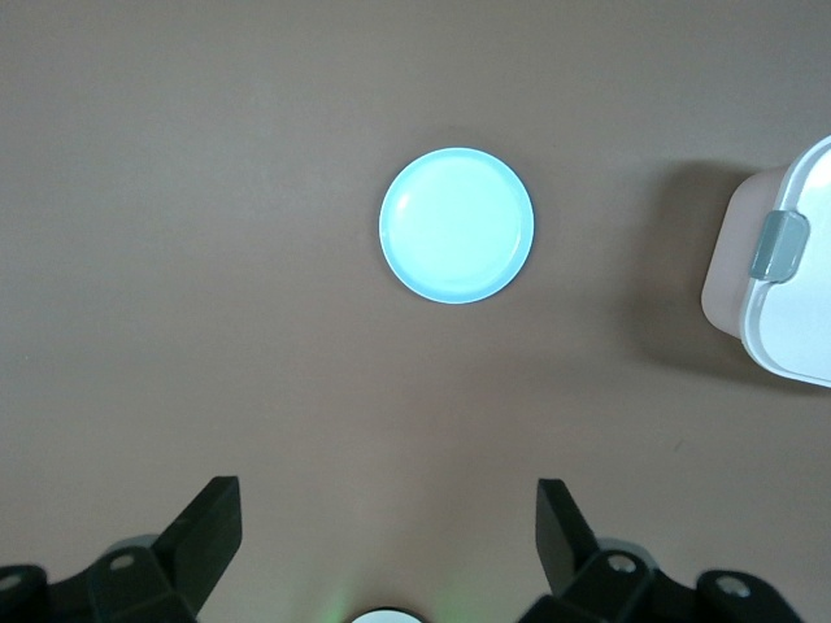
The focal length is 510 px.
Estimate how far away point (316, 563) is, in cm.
71.5
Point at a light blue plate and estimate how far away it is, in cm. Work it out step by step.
Pixel: (457, 214)
Edge pixels: (456, 148), (456, 303)
Apparent size = 303 - 148 = 155 px
True size ~ 18.5 cm
Distance from the camera = focal length * true size / apparent size = 510 * 18.5 / 155 = 60.9 cm
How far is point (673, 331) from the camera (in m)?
0.636
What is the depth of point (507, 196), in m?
0.606
